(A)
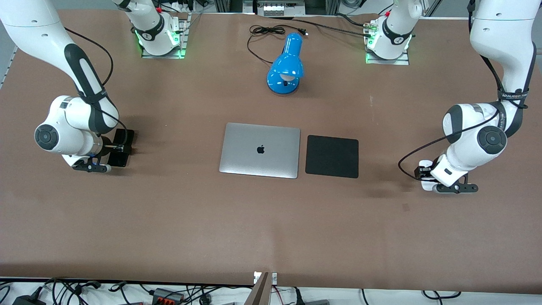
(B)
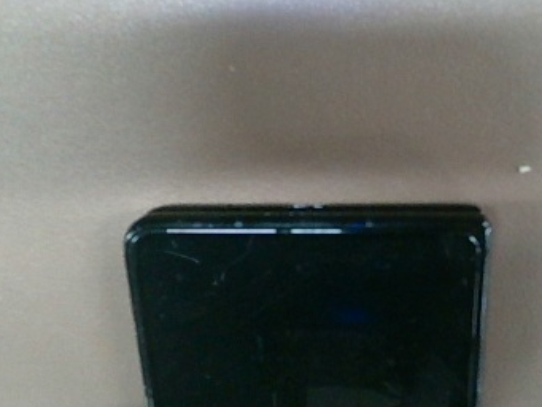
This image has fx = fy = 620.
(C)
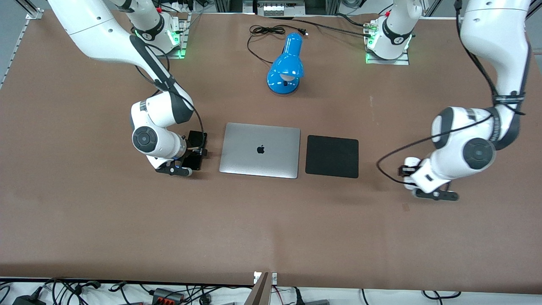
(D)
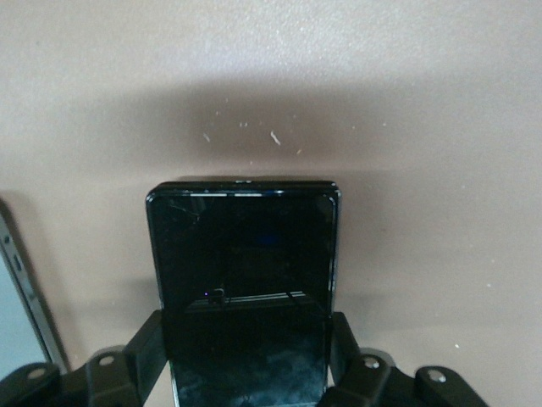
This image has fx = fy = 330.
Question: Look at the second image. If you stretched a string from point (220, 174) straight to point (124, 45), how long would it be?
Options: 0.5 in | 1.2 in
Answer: 1.2 in

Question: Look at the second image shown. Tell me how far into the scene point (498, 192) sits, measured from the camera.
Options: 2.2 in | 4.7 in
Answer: 4.7 in

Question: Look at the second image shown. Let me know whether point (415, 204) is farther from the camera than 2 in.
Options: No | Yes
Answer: Yes

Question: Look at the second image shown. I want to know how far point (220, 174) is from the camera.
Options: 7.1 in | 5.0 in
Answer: 5.0 in

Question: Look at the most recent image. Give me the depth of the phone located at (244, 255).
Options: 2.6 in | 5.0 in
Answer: 5.0 in

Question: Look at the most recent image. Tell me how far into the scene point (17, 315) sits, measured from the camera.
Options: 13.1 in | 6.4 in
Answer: 6.4 in

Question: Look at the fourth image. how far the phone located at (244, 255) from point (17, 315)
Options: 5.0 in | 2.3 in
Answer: 5.0 in

